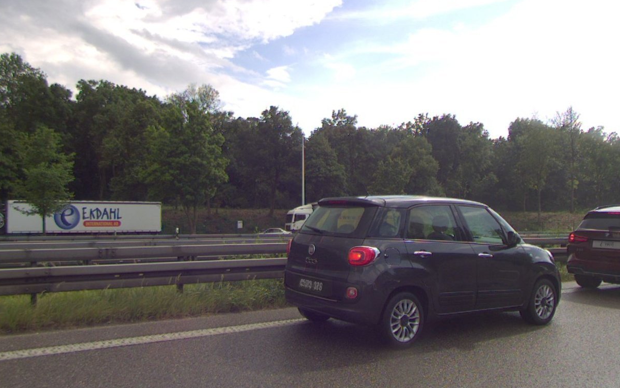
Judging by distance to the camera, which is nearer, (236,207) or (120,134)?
(120,134)

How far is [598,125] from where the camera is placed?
82992 mm

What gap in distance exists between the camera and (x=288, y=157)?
2698 inches

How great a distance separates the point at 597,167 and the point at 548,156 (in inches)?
293

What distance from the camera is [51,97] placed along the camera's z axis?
198 feet

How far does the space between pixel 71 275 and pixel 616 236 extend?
931 cm

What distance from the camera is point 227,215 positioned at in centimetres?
6758

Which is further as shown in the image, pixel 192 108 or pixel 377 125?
pixel 377 125

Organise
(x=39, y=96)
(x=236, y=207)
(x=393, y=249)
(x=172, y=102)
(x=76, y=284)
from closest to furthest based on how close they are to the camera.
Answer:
(x=393, y=249) → (x=76, y=284) → (x=172, y=102) → (x=39, y=96) → (x=236, y=207)

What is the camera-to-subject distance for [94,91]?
205ft

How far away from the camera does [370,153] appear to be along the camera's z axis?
73.6 metres

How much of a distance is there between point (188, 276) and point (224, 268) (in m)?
0.55

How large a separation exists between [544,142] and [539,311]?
3174 inches

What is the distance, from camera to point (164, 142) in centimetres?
3620

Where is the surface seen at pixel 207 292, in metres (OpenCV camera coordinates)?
(-1.46, 1.35, 7.12)

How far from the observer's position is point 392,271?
18.0ft

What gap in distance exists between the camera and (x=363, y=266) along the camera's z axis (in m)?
5.39

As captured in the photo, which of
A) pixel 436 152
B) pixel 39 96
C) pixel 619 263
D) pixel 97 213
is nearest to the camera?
pixel 619 263

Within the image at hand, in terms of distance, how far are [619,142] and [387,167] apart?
5525cm

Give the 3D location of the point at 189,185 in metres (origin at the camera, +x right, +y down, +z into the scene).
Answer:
(-8.91, -0.57, 36.95)

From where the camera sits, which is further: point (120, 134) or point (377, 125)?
point (377, 125)

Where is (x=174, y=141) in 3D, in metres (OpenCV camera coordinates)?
(-9.90, -3.62, 36.41)

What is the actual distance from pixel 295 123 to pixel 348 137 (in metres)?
8.70
